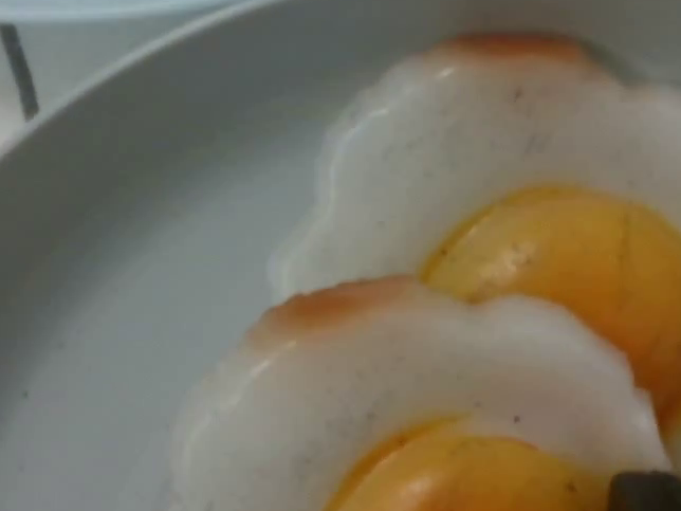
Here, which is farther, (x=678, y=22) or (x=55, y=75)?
(x=55, y=75)

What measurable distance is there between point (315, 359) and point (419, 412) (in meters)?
0.014

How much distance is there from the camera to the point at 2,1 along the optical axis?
0.125 m

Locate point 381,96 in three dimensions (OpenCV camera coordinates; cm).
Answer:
(0.5, -2.1, 12.6)

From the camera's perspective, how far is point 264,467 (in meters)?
0.115

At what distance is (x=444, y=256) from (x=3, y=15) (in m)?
0.063

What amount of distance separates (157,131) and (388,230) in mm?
33

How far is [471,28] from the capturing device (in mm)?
123

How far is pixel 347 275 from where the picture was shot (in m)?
0.128

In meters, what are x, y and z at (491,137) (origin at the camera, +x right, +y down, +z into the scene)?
(0.019, -0.015, 0.124)

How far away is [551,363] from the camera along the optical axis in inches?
4.58

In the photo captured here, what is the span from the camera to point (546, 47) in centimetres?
12.4

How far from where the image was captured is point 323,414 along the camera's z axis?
11.5 centimetres

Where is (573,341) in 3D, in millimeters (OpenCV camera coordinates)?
(29, 11, 117)

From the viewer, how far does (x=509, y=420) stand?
0.117 meters

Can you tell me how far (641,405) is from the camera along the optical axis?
118 millimetres

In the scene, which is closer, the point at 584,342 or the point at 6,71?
the point at 584,342

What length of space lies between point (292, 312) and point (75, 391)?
0.039 m

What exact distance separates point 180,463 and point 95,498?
0.027m
